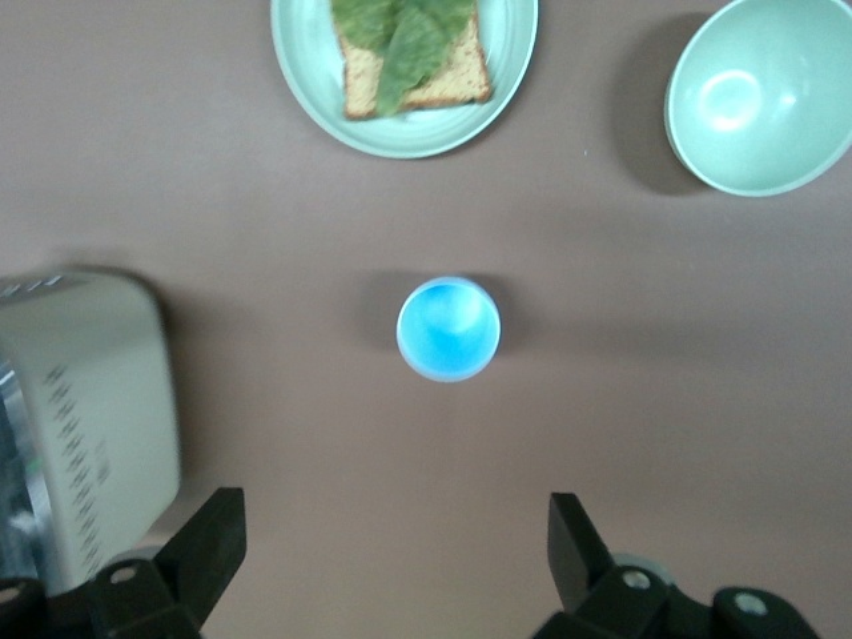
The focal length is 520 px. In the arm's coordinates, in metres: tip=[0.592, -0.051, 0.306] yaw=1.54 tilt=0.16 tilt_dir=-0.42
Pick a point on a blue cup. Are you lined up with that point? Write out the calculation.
Blue cup: at (447, 325)
Spot straight below the gripper: (439, 314)
Offset right in the image ≈ 0.007 m
Offset up in the image ≈ -0.011 m
Image right, in the arm's axes = (cos(yaw), sin(yaw)) = (cos(1.54), sin(1.54)) = (0.031, 1.000)
Image up, in the arm's axes = (-sin(yaw), cos(yaw)) = (-1.000, 0.031)
Move = offset right * image right + offset up * image up = 0.007 * (0.031, 1.000) + (-0.011) * (-1.000, 0.031) = (0.011, 0.007) m
New position = tip + move = (0.592, -0.051) + (0.011, 0.007) = (0.603, -0.044) m
Length of the move = sqrt(0.011^2 + 0.007^2) = 0.013 m
Lined up (within 0.02 m)? 0.013 < 0.02, so yes
